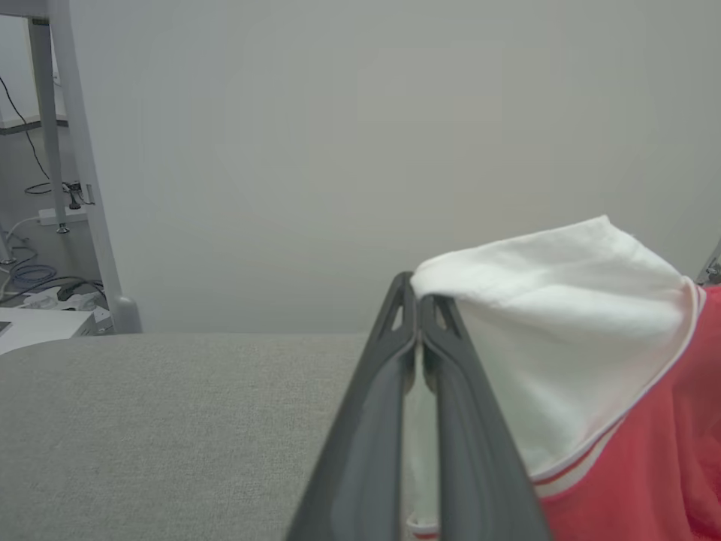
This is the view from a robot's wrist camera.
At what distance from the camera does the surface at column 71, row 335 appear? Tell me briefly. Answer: Roughly 776 millimeters.
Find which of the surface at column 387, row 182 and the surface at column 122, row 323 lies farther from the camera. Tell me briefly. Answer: Probably the surface at column 122, row 323.
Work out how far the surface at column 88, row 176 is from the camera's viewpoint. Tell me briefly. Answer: Estimated at 622 millimeters.
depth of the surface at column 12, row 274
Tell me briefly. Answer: Close to 1198 millimeters.
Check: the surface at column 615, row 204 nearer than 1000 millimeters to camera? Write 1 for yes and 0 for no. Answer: 1
